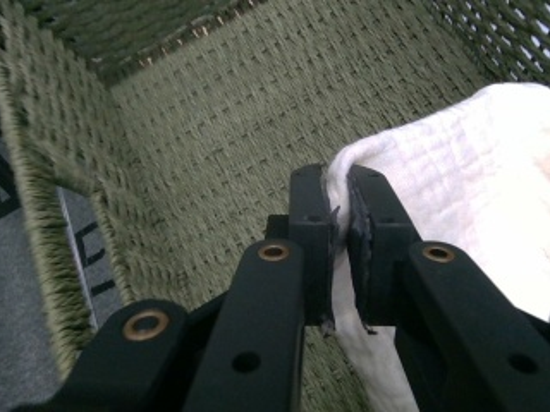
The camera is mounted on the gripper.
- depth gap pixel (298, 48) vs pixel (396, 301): 7.8 in
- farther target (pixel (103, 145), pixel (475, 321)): pixel (103, 145)
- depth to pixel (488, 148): 5.5 in
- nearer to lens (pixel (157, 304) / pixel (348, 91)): pixel (157, 304)
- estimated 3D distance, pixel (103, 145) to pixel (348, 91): 6.6 in
